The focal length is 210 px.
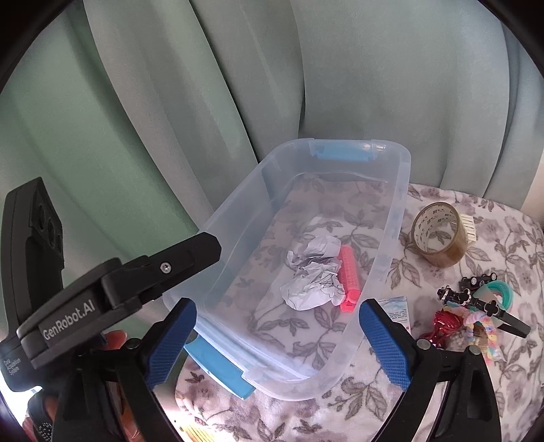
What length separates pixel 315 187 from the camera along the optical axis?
0.361m

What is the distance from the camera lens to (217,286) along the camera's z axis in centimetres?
27.0

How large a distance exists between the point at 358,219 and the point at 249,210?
0.208m

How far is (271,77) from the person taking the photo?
0.890ft

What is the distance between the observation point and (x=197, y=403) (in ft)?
0.808

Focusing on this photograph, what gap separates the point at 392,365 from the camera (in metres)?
0.065

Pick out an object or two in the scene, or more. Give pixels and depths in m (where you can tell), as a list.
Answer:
- clear container (391, 218)
- pink hair roller (349, 279): 0.280 m

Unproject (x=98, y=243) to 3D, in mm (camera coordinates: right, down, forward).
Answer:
(-304, 7, 263)

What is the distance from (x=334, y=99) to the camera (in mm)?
276

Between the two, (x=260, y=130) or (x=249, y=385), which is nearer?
(x=249, y=385)

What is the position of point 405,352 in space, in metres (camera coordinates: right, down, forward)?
(0.050, 0.043, 0.060)

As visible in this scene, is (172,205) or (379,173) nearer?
(379,173)

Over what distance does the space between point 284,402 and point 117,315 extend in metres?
0.259

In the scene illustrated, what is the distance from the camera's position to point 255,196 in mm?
301

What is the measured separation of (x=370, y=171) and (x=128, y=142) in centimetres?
37.3

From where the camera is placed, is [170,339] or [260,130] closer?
[170,339]

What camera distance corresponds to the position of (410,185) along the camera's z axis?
353mm

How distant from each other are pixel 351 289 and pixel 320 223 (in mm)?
167
